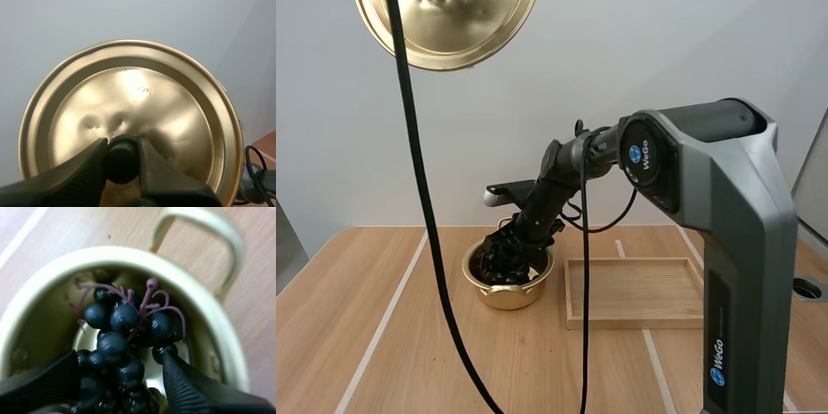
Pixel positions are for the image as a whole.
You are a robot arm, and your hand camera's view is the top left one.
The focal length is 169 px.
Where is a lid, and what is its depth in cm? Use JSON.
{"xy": [129, 94], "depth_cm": 14.0}
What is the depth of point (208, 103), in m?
0.130
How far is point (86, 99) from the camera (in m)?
0.143
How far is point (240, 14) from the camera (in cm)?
48.5
